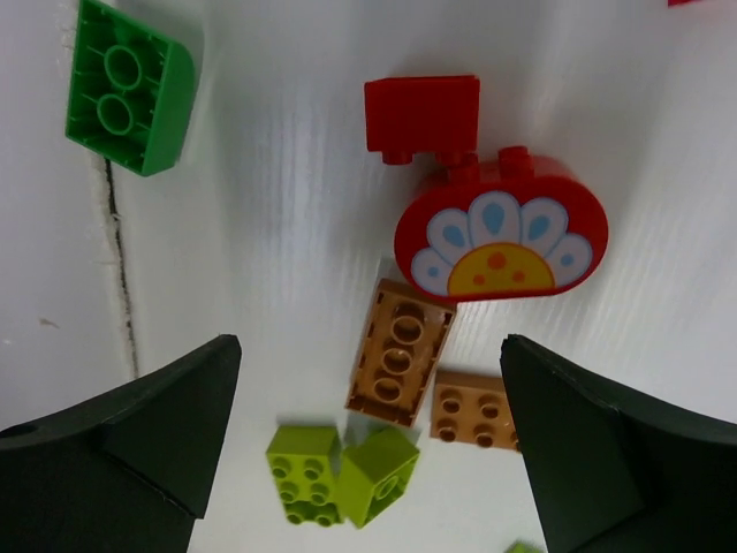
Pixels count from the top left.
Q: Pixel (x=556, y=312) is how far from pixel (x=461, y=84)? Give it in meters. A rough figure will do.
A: approx. 0.10 m
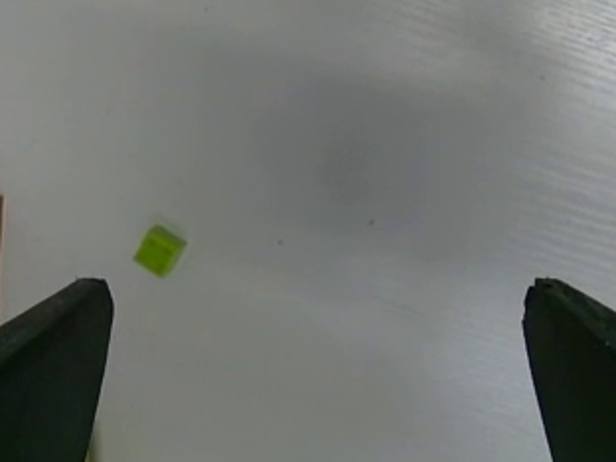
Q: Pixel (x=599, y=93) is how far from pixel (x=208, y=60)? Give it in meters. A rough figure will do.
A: approx. 0.16 m
